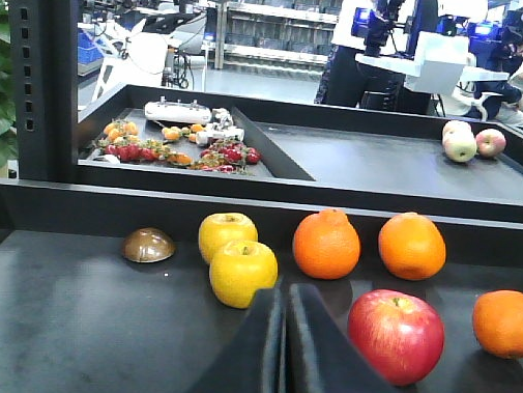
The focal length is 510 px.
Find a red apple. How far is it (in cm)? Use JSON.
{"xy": [491, 142], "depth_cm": 143.7}
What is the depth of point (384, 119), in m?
1.572
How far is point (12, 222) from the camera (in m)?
0.722
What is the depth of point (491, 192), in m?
1.188
